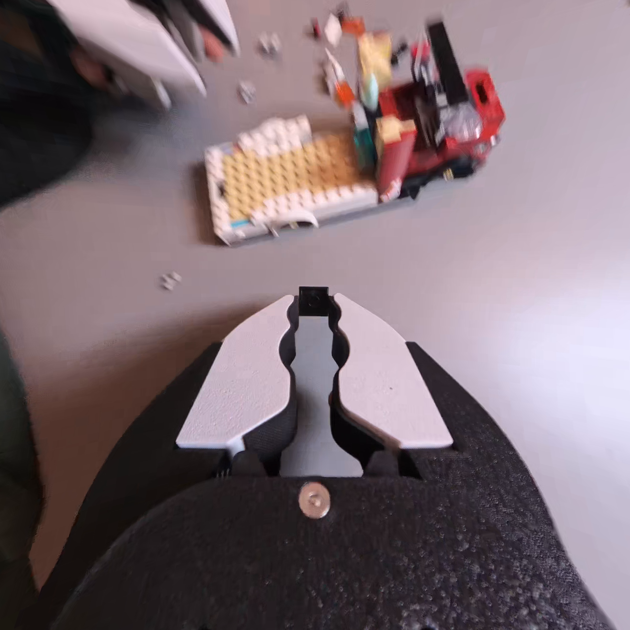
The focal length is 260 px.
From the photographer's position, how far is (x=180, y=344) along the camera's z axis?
0.612 ft

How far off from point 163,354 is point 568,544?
0.851 feet

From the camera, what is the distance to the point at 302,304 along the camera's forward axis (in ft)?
0.467

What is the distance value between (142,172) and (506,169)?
26.9 centimetres

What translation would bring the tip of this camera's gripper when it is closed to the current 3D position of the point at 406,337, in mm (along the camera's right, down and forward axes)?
(58, 22, 22)

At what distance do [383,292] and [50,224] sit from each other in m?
0.274

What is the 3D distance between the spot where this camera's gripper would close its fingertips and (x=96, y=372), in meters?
0.173

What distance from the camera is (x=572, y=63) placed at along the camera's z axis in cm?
17.8

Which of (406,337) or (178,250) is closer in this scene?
(406,337)

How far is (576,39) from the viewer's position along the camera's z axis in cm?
18.0

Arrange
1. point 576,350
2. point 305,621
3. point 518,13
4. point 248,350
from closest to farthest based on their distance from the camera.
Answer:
point 305,621 < point 248,350 < point 576,350 < point 518,13

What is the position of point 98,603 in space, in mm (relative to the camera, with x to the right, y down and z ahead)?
(-31, 42, 38)

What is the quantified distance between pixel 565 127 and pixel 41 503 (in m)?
0.431

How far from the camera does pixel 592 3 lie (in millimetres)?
182

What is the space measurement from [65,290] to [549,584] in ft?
0.957

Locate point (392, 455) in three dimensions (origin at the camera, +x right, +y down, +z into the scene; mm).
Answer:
(18, 33, 61)

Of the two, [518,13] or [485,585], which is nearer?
[485,585]

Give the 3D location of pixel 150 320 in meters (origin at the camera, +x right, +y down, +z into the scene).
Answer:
(-0.120, 0.004, 0.193)

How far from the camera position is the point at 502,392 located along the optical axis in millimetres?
153

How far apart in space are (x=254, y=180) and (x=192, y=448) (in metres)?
0.166

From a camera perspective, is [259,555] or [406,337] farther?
[406,337]

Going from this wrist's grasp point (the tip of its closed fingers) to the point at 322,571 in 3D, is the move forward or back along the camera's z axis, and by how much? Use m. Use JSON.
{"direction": "back", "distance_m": 0.103}

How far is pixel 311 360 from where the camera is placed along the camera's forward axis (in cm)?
17.2

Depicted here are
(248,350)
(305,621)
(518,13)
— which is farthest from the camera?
(518,13)

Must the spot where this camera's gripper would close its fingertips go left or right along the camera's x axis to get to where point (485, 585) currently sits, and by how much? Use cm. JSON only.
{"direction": "right", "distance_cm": 2.6}

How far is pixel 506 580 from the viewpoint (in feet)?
0.133

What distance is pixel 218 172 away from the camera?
17.9 centimetres
